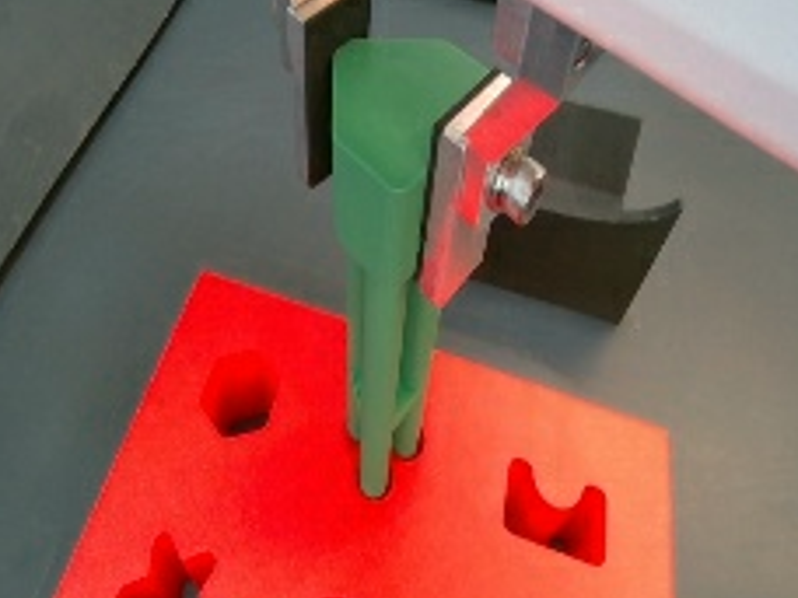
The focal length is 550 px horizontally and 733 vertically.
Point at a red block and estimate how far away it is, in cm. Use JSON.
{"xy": [516, 575], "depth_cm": 21.4}
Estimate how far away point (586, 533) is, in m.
0.238
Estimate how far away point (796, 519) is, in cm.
27.5
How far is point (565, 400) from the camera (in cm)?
24.8
